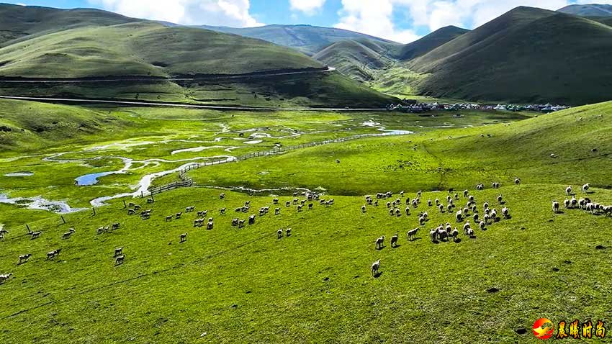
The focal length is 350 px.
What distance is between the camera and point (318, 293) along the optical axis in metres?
32.7

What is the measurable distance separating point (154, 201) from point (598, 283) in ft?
239

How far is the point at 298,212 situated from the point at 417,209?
2018cm

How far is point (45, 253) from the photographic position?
5400 centimetres

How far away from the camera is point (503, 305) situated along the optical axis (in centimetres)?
2467

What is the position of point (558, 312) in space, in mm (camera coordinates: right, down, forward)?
(16334, 9111, 22688)

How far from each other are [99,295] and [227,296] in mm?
16488

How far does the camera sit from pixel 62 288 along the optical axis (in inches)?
1695

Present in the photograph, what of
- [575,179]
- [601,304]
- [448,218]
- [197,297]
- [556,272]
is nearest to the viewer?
[601,304]

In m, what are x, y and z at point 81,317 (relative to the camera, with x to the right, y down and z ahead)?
(-23.13, 15.04, 36.16)

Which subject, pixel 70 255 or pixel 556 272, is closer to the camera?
pixel 556 272

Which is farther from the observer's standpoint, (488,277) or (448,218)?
(448,218)

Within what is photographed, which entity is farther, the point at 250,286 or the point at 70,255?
the point at 70,255

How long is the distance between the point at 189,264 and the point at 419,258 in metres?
28.8

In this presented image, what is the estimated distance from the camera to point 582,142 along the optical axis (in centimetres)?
7869

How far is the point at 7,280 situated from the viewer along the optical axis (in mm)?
46781

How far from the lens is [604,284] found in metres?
24.2

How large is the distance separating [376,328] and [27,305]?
3973 centimetres

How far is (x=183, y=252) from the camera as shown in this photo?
163 ft

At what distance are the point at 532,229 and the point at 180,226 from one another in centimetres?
5160

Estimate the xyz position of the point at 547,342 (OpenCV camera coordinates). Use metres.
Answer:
(14.35, 10.12, 20.83)

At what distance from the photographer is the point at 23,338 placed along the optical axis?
34.1m

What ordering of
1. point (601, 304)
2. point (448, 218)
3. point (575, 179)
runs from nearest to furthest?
point (601, 304), point (448, 218), point (575, 179)
